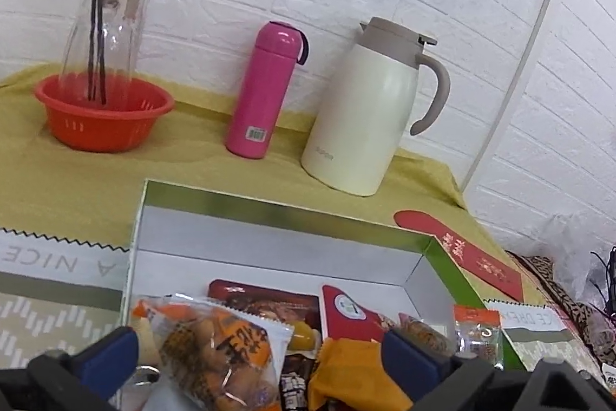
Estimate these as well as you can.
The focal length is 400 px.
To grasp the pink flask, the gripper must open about 61mm.
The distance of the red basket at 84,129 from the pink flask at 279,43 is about 276mm.
